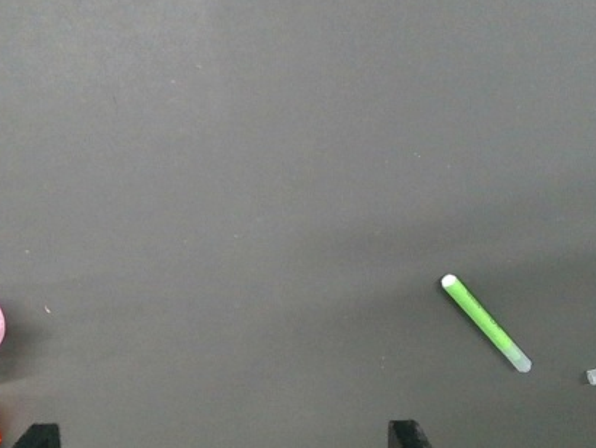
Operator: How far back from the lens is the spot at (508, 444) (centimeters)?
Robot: 61.1
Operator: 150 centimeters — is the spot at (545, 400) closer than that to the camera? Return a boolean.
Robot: True
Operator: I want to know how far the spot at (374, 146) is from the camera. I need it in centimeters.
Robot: 53.9
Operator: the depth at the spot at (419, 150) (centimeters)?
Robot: 54.1
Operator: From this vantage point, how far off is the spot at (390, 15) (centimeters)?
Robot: 51.5
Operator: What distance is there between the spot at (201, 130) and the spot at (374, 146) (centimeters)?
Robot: 16.3
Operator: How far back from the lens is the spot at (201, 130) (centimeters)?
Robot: 52.9
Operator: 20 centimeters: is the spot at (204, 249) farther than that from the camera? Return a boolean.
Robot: True
